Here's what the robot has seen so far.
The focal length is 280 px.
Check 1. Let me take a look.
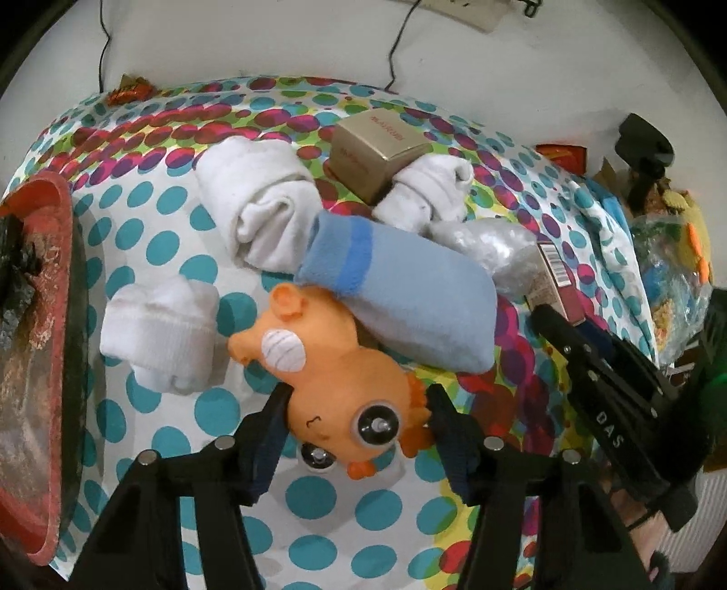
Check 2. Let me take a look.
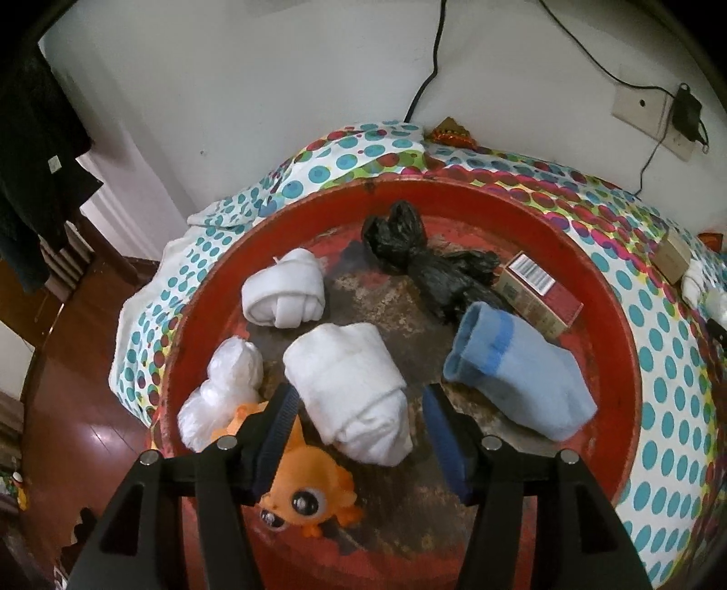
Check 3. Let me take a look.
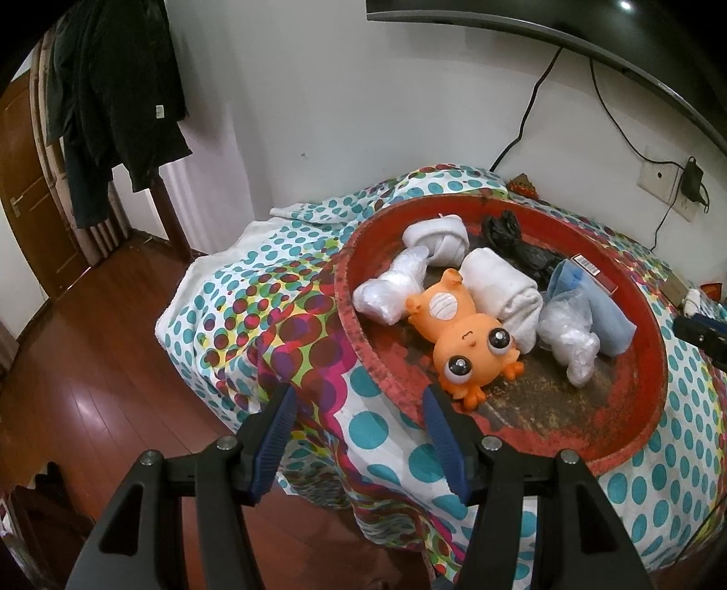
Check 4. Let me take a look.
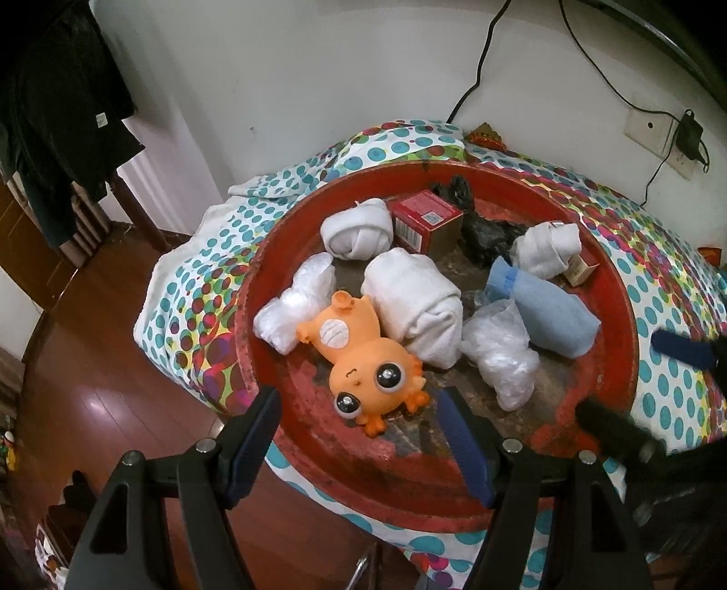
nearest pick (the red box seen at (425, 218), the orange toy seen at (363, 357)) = the orange toy
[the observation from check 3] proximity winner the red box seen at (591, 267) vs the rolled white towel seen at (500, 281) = the rolled white towel
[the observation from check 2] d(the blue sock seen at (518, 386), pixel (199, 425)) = 7 in
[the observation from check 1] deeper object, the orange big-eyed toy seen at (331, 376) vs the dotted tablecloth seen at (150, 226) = the dotted tablecloth
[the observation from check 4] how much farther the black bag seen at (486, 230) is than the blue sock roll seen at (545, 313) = 2 in
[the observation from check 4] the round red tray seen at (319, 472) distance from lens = 5 in
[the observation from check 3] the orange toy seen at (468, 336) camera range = 6 in
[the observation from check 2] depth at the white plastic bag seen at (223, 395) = 6 in
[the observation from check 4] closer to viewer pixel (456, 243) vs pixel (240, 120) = pixel (456, 243)
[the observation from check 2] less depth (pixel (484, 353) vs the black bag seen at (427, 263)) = pixel (484, 353)
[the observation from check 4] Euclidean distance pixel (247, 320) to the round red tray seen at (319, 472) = 4 in
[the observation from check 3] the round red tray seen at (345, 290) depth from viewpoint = 7 in
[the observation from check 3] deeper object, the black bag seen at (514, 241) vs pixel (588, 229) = pixel (588, 229)
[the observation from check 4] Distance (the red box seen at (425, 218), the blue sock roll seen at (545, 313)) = 5 in
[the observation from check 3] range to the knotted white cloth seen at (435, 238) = 9 in
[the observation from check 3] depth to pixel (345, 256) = 9 in
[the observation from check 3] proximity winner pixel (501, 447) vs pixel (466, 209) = pixel (501, 447)
